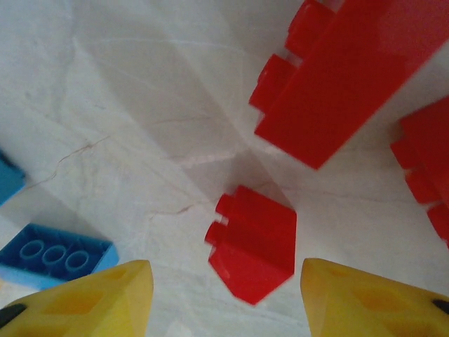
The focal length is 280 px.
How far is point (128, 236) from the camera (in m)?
0.17
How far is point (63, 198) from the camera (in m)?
0.16
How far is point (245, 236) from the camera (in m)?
0.10
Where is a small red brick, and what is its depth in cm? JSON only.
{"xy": [252, 243], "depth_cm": 10.1}
